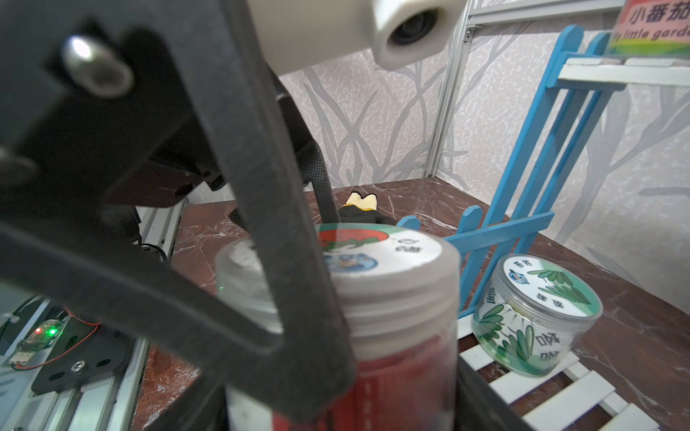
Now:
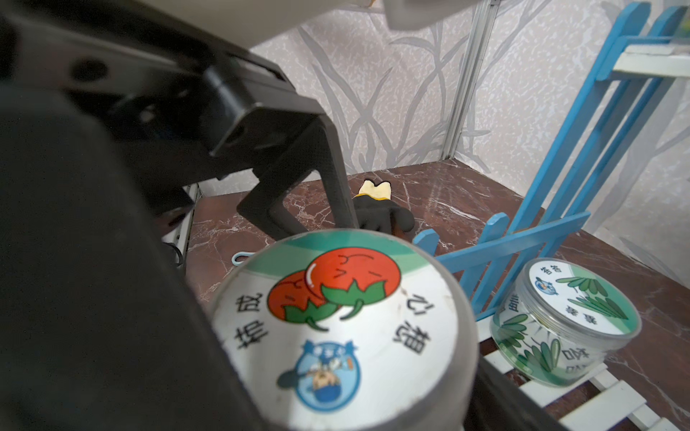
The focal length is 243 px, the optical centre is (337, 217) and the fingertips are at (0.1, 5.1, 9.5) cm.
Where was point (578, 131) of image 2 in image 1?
[536, 134]
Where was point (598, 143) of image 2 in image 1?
[555, 146]
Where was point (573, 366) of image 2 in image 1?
[546, 353]
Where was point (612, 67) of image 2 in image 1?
[558, 76]
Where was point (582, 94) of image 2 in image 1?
[537, 99]
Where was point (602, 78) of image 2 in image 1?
[551, 85]
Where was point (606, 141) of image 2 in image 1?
[561, 144]
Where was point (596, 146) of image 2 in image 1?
[552, 149]
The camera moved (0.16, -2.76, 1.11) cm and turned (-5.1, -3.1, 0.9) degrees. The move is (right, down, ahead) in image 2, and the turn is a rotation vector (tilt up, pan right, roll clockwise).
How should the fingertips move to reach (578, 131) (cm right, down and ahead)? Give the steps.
In image 1: (536, 134)
Lens distortion: small
Without the rotation = (536, 134) rotated by (5.1, 3.1, -0.9) degrees = (566, 101)
Parallax in y = 101 - 131 = -30 px
Pixels from centre = 101 - 217 = -116 px
Depth = (focal length * move down - pixels from centre * move ahead) / parallax = (243 * (-2.76) - (-116) * 1.11) / (-30) = (-670.68 - (-128.76)) / (-30) = -541.92 / (-30) = 18.1 cm
Right of the camera ≈ 18.0 cm
Down from the camera ≈ -6.0 cm
Offset = (right, down, depth) - fingertips = (18.0, -6.0, 18.1) - (0.1, 5.1, 9.5) = (17.9, -11.1, 8.6) cm
Is that point where the fingertips would close? no
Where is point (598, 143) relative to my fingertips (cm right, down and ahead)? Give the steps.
In image 1: (555, 146)
Lens distortion: small
Without the rotation = (555, 146) rotated by (5.1, 3.1, -0.9) degrees = (586, 113)
Parallax in y = 113 - 143 = -30 px
Pixels from centre = 113 - 217 = -104 px
Depth = (focal length * move down - pixels from centre * move ahead) / parallax = (243 * (-2.76) - (-104) * 1.11) / (-30) = (-670.68 - (-115.44)) / (-30) = -555.24 / (-30) = 18.5 cm
Right of the camera ≈ 20.0 cm
Down from the camera ≈ -5.3 cm
Offset = (right, down, depth) - fingertips = (20.0, -5.3, 18.5) - (0.1, 5.1, 9.5) = (19.9, -10.4, 9.0) cm
Is that point where the fingertips would close? no
